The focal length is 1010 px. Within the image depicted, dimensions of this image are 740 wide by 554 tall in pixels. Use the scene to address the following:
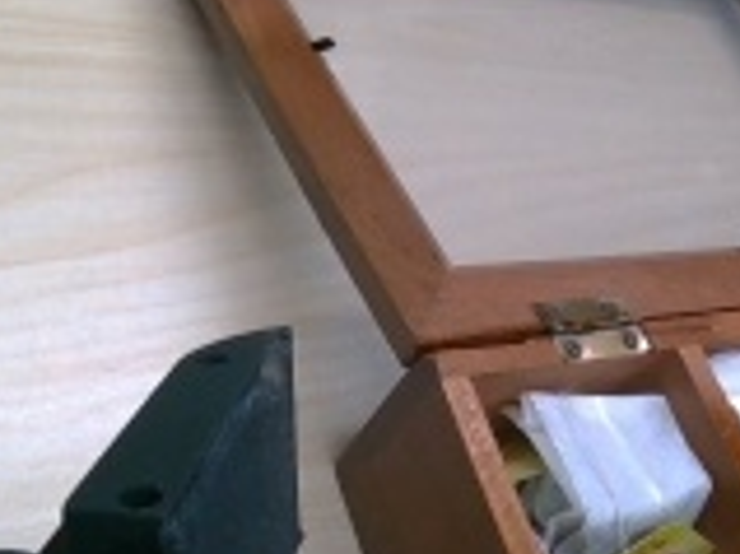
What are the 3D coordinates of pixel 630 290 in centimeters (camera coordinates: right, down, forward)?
(5.9, 0.3, 22.4)

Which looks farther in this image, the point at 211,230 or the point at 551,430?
the point at 211,230

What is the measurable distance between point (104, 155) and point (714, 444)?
15.6 centimetres

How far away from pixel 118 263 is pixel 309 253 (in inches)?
1.87

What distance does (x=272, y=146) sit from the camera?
27.6 centimetres

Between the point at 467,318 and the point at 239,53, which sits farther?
the point at 239,53

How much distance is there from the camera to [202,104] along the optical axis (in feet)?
0.901

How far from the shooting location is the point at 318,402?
23.4 centimetres

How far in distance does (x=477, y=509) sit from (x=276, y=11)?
14.4 cm

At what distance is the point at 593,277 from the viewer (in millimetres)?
223

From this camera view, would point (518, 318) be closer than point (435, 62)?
Yes

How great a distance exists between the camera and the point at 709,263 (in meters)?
0.244

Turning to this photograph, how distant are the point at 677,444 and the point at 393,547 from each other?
0.209ft

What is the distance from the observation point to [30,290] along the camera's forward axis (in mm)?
223

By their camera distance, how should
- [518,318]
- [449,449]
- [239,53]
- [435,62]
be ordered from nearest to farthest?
[449,449]
[518,318]
[239,53]
[435,62]

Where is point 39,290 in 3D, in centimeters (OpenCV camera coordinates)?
(-6.9, 0.3, 22.4)

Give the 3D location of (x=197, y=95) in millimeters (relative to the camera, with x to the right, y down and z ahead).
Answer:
(-44, -47, 276)

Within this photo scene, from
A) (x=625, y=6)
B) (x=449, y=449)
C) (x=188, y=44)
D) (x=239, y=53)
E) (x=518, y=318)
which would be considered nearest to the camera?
(x=449, y=449)

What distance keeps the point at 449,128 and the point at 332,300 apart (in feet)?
0.220

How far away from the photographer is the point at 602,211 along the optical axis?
0.285m

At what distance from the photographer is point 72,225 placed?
0.237 meters

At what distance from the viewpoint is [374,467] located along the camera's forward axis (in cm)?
20.8
